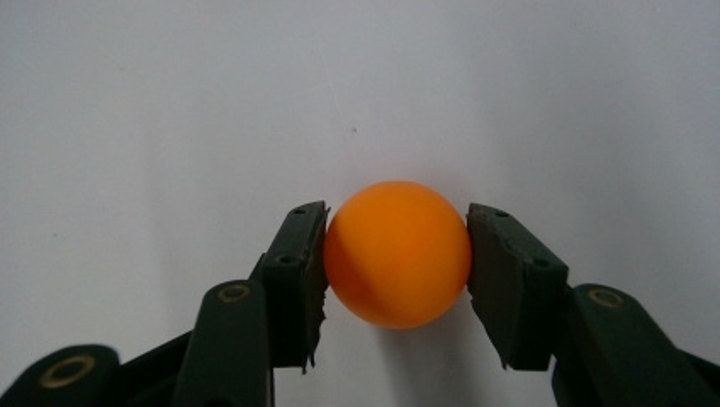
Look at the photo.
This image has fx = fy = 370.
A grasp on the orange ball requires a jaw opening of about 3 cm.
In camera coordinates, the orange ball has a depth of 7 cm.
